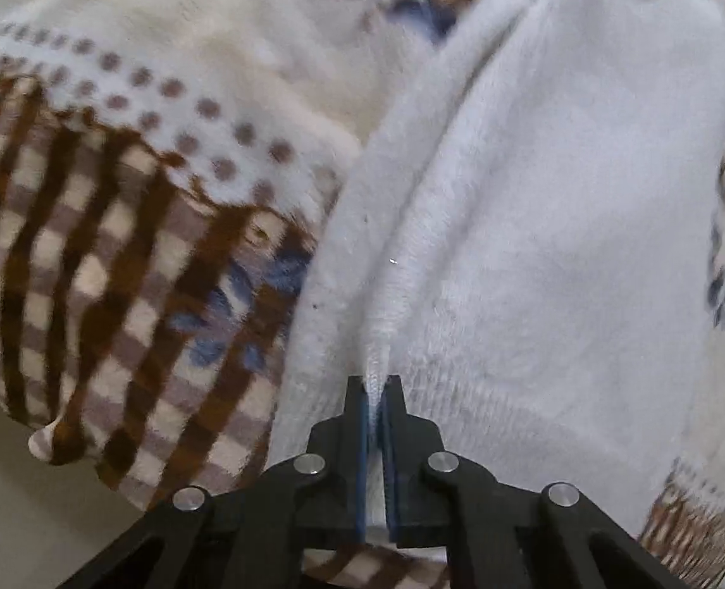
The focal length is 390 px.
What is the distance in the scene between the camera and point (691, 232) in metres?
0.21

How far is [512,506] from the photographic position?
63mm

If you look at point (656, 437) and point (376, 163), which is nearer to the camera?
point (376, 163)

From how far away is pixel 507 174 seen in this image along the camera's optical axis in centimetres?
17.1

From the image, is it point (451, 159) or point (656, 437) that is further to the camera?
point (656, 437)

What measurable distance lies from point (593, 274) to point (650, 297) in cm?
6.0

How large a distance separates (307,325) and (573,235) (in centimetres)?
14.4

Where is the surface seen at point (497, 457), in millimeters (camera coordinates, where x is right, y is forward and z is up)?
(67, 175, -82)

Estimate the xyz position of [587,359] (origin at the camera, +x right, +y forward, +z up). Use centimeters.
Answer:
(12.7, 19.3, -3.8)

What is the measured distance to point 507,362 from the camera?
178 mm

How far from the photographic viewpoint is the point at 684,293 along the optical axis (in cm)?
20.9

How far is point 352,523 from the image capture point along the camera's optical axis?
0.07 m

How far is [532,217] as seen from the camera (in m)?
0.18

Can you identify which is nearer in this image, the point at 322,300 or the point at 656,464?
the point at 322,300

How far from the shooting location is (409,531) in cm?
6.6

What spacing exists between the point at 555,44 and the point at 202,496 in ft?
0.83

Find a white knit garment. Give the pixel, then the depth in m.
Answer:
[557,185], 0.182 m

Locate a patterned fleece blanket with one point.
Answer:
[164, 45]

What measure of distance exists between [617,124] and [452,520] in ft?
0.81
